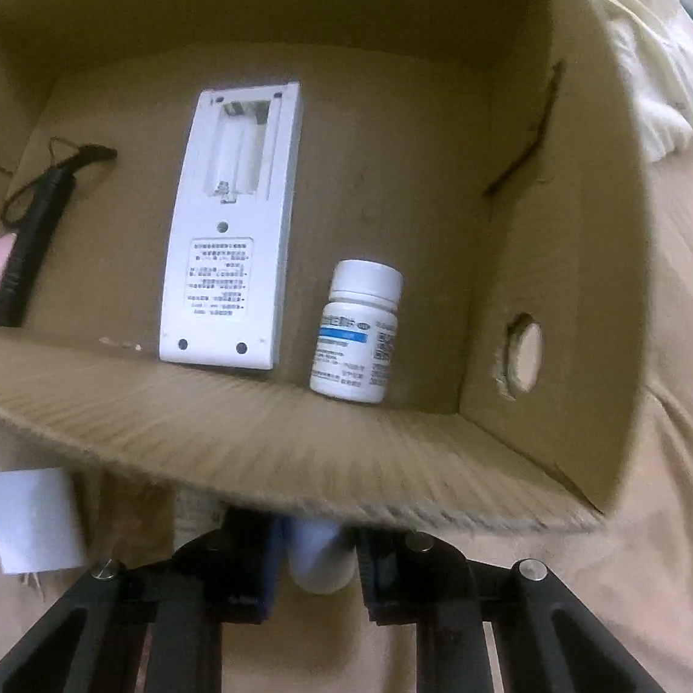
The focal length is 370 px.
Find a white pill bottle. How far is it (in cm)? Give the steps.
Pixel: (357, 332)
Endpoints: (320, 324), (394, 337)
Size in pixels = sqrt((394 - 320)^2 + (337 - 324)^2) = 75 px
Physical size: about 2.5 cm
Distance from the camera = focal length * physical size / size in pixels = 370 * 2.5 / 75 = 12.3 cm
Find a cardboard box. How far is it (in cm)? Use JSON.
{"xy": [468, 152], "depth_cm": 13.3}
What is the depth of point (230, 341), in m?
0.127
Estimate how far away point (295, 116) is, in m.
0.121
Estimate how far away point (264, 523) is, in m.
0.087
